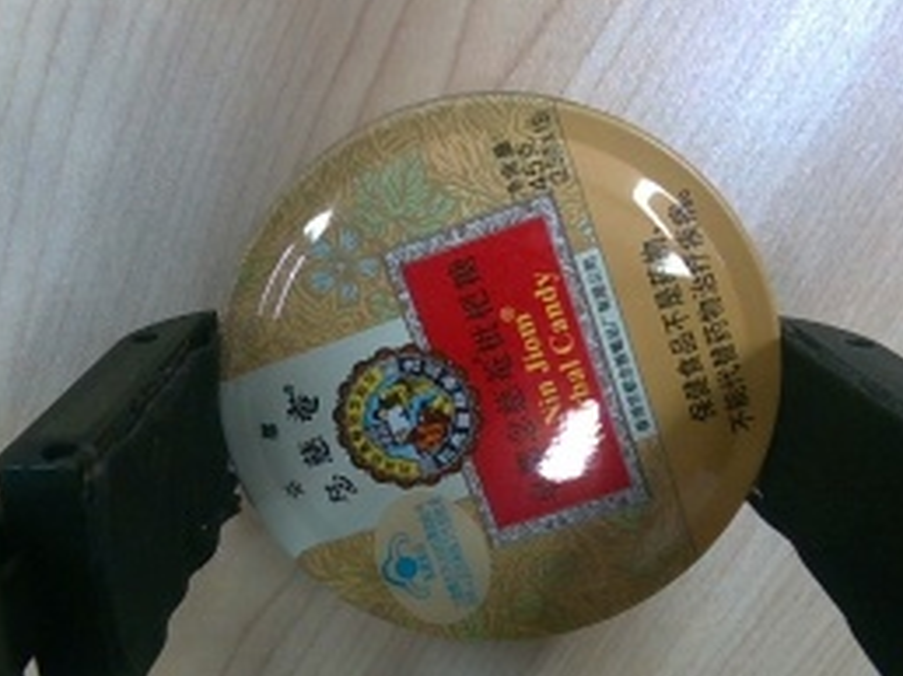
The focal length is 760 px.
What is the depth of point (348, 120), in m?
0.111
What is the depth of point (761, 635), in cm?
12.7
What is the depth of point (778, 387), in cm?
8.8
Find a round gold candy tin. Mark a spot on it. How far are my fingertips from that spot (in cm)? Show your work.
Where the fingertips would meet: pixel (484, 390), depth ≈ 11.4 cm
Round gold candy tin: pixel (498, 390), depth ≈ 8.6 cm
Forward = object depth - fingertip depth = 8.6 - 11.4 = -2.8 cm
Right of the fingertips ≈ -0.1 cm
Down from the fingertips ≈ -0.2 cm
Distance = √(forward² + right² + down²) = √((-2.8)² + (-0.1)² + (-0.2)²) = 2.8 cm
